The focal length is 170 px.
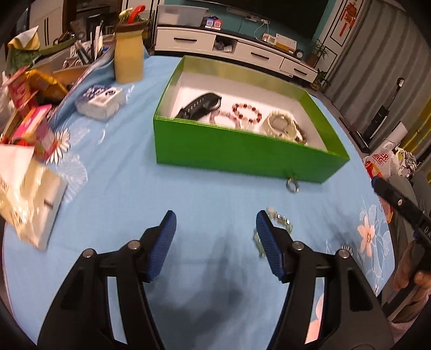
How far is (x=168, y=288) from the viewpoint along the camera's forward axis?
12.3cm

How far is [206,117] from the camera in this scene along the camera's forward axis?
0.870 ft

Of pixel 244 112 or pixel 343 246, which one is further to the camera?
pixel 244 112

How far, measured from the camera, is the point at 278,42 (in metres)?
1.515

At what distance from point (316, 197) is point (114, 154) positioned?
305mm

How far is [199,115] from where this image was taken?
0.252m

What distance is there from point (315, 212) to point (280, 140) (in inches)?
5.31

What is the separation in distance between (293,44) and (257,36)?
51.9 centimetres

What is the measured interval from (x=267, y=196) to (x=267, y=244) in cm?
12.6

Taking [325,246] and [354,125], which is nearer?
[325,246]

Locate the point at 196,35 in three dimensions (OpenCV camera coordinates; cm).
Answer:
(-19.4, -134.0, 122.1)

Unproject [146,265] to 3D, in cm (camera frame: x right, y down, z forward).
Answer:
(-3.2, 4.4, 6.2)

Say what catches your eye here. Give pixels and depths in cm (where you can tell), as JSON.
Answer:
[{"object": "tabletop", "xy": [205, 194], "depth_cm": 19.1}, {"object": "green box", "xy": [242, 156], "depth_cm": 18.8}, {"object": "loose silver bracelet", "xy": [280, 224]}]

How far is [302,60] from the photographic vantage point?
5.427 ft

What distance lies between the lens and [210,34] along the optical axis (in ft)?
4.044

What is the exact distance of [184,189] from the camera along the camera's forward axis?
0.616 feet

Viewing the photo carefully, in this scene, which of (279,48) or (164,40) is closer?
(164,40)

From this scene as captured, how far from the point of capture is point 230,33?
126.0cm
